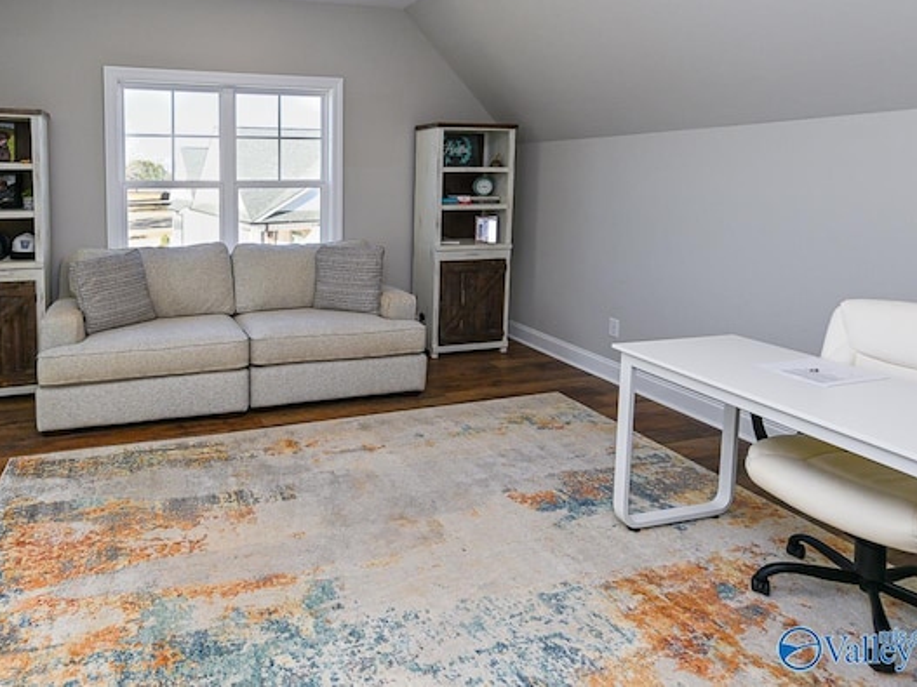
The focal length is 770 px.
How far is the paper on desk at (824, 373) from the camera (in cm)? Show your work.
Opposite edges: (763, 366), (886, 377)
True span ≈ 39.5 cm
Span in the image = sqrt((886 - 763)^2 + (377 - 366)^2) = 123 px
Distance from the camera = focal length * true span / span in the image = 770 * 39.5 / 123 = 247.3 cm
